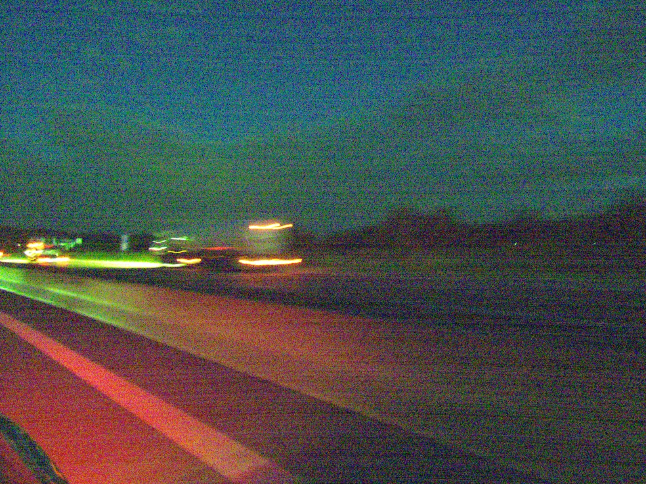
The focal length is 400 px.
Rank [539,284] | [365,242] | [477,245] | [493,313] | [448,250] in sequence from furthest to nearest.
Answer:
[365,242], [477,245], [448,250], [539,284], [493,313]

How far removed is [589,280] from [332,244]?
91.2 ft

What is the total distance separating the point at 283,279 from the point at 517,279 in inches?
446

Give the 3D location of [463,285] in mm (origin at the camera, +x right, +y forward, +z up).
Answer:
(5679, 15997, -1724)

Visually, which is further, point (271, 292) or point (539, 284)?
point (539, 284)

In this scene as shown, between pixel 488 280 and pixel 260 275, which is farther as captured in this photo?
pixel 260 275

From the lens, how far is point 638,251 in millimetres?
20600

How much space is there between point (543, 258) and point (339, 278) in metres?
12.3

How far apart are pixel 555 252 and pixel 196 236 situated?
79.1 feet

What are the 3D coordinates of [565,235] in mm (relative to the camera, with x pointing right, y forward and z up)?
(15874, 25654, 406)

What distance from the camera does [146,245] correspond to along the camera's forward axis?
76.0 meters

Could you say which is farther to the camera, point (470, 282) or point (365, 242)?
point (365, 242)

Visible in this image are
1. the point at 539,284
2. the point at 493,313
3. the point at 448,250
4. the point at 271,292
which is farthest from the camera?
the point at 448,250

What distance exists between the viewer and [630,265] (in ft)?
65.1

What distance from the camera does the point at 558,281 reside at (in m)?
17.0

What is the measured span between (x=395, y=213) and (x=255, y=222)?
17.1 m

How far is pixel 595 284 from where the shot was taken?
15.5 metres

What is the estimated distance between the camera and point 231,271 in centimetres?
2620

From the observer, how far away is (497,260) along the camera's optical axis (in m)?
24.7

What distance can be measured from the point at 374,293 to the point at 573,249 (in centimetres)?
1631

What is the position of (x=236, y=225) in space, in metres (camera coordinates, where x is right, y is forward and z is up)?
(-5.64, 26.75, 1.04)

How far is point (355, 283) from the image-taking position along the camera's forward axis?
1791 cm

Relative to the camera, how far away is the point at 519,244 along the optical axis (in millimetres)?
28894
